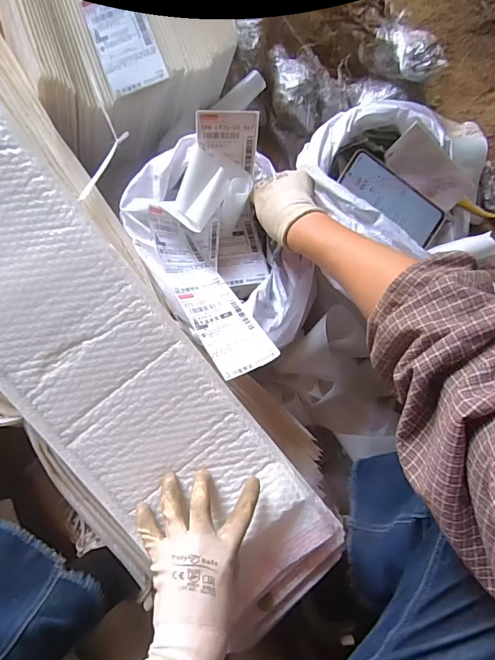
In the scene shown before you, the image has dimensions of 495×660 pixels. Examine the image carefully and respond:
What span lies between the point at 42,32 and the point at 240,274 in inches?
14.78

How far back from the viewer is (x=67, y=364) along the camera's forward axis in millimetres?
421

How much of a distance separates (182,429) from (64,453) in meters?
0.12

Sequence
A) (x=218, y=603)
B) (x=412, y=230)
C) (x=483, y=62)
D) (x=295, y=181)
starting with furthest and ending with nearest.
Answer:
(x=483, y=62) > (x=412, y=230) > (x=295, y=181) > (x=218, y=603)

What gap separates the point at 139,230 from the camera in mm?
528

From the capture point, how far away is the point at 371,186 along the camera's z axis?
0.56 m

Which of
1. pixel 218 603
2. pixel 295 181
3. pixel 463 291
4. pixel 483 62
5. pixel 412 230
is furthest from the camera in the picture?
pixel 483 62

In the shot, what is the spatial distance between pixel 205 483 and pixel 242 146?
1.329 ft

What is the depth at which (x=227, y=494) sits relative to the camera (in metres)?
0.45

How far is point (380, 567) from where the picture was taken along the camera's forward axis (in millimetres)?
510

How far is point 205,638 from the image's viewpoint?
1.128 feet

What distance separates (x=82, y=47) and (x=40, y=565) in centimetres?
63.5

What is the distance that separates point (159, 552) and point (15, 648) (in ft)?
0.51

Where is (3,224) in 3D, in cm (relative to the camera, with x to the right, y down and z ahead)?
(-24.1, -10.5, 40.7)

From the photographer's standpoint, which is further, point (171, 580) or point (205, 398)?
point (205, 398)

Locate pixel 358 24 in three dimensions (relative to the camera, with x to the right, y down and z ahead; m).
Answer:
(0.175, -0.482, 0.648)

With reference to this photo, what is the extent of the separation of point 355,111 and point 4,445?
739 millimetres

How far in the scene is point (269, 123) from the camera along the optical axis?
27.22 inches

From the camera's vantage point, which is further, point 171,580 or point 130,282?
point 130,282

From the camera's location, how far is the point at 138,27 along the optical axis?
1.720ft

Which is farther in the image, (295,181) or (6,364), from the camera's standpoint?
(295,181)

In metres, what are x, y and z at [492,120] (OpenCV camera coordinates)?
(0.463, -0.395, 0.775)

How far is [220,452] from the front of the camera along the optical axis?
0.45 m
